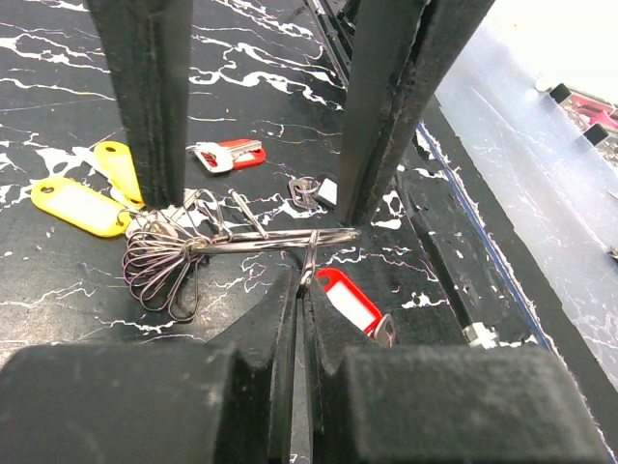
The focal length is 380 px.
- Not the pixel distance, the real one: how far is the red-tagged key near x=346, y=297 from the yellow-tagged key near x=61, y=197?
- 6.2 inches.
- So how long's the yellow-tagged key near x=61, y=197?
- 1.9 inches.
